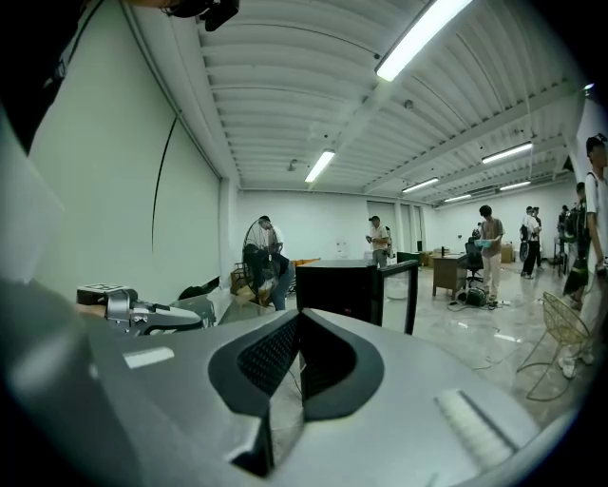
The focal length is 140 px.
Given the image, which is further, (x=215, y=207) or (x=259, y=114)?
(x=215, y=207)

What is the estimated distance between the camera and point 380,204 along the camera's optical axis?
5.068 metres

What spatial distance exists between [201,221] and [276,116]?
2013mm

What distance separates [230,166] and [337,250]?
146.66 inches

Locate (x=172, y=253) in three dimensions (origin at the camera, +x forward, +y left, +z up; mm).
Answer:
(1262, 1419, -144)

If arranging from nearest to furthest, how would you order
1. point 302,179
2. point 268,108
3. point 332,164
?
point 268,108 < point 332,164 < point 302,179

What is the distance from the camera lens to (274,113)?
168.3 centimetres

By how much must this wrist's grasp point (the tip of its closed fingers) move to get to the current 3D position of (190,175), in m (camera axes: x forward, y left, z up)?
(1.494, 1.535, 0.951)

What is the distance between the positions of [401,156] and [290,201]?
3.215 metres

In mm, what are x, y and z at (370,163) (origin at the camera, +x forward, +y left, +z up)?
(3141, -1699, 1925)

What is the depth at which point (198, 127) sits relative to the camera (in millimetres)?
1336

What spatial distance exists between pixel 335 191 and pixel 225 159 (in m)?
3.336

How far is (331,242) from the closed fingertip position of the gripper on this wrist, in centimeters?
443.8

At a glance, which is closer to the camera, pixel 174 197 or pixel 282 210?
pixel 174 197

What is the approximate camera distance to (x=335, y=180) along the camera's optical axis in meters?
4.142

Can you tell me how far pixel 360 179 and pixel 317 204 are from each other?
1.575m

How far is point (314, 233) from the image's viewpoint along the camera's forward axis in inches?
171.99

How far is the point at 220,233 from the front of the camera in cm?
285.2

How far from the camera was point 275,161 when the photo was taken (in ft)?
9.888

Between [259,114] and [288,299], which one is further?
[288,299]

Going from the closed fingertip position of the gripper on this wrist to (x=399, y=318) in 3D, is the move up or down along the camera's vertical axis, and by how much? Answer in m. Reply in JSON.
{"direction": "down", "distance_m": 0.413}

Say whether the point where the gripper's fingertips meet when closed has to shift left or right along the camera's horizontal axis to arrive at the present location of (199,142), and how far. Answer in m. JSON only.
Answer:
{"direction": "left", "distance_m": 1.500}

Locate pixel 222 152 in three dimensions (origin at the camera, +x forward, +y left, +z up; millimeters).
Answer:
(2157, 1417, 1572)

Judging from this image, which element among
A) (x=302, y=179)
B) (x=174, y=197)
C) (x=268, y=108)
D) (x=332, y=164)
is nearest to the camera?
(x=174, y=197)

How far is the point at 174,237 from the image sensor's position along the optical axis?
4.315ft

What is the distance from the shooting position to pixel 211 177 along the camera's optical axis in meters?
2.363

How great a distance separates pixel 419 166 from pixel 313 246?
3.585m
